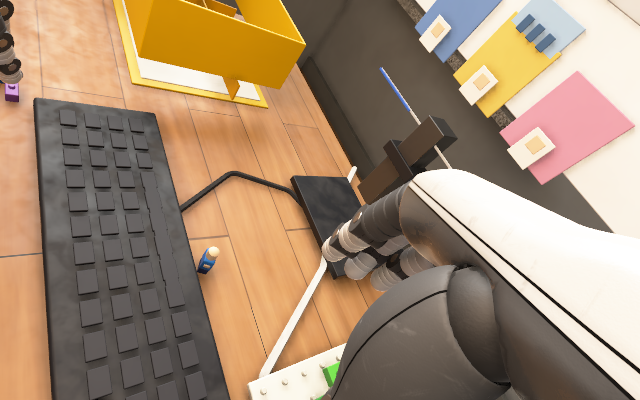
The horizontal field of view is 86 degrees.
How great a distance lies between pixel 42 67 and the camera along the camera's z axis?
0.639 meters

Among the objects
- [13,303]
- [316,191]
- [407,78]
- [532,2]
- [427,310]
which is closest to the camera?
[427,310]

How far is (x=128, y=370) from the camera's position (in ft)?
1.387

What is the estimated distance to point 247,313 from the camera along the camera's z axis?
22.81 inches

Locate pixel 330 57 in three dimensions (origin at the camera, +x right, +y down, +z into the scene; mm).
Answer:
(81, -1104, 2685)

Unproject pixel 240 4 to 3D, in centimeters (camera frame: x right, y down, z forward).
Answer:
(-24.1, -59.3, 105.1)

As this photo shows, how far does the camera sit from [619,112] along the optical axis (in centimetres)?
42.2

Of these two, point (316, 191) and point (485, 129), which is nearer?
point (316, 191)

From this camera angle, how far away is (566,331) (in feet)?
0.232

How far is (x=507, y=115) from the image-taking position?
1.638 meters

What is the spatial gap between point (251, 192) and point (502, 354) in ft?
2.256

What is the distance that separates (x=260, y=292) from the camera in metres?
0.616

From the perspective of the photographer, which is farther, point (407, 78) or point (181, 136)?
point (407, 78)

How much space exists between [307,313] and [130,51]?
0.694 metres

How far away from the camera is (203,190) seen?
0.664m

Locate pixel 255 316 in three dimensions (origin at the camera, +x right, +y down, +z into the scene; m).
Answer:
(-0.109, 0.196, 0.584)

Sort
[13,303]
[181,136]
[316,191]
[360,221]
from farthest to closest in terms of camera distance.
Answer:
[316,191] → [181,136] → [13,303] → [360,221]

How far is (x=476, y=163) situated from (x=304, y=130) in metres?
1.223

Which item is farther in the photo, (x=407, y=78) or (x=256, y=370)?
(x=407, y=78)

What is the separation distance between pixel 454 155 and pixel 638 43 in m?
1.575

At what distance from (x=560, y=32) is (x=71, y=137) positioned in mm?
741

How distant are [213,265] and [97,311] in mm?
165

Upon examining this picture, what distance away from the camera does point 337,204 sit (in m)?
0.837
